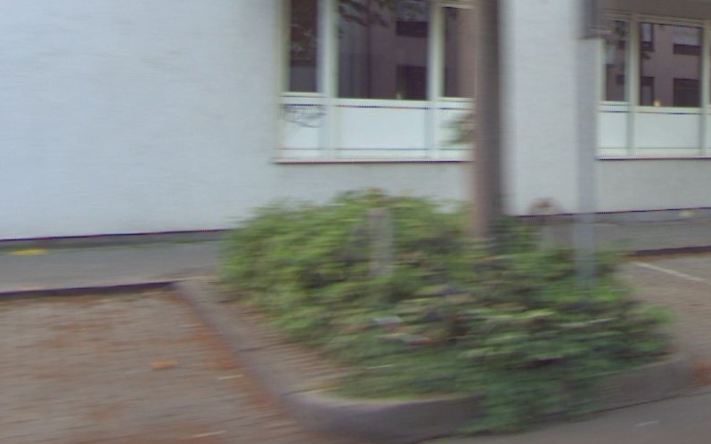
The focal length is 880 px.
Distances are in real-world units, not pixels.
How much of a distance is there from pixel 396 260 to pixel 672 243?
18.6ft

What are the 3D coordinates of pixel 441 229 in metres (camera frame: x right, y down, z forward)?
(0.59, 0.05, 6.08)

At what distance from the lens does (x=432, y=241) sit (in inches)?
228

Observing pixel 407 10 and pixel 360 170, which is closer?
pixel 360 170

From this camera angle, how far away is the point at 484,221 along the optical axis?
17.7ft

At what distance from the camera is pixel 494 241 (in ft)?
17.9

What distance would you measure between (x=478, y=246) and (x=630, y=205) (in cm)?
803

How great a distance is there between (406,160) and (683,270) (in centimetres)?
401

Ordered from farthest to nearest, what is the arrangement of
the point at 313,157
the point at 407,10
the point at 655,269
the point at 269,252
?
the point at 407,10
the point at 313,157
the point at 655,269
the point at 269,252

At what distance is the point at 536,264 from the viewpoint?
18.4 ft

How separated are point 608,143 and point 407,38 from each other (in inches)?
154

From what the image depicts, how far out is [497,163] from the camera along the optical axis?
17.8 ft

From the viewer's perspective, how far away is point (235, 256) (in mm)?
7395

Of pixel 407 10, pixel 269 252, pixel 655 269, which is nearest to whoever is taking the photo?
pixel 269 252

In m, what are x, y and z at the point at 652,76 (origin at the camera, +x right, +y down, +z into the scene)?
(5.77, -2.72, 16.38)

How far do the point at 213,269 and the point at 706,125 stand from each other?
8465mm

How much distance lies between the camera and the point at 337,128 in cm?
1122

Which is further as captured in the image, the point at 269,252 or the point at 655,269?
the point at 655,269

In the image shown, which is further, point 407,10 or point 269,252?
point 407,10

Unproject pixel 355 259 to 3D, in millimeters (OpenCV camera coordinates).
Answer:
(13, 220, 5607)

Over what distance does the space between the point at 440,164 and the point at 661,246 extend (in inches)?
121

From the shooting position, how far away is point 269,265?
668 centimetres

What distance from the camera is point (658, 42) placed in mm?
16176
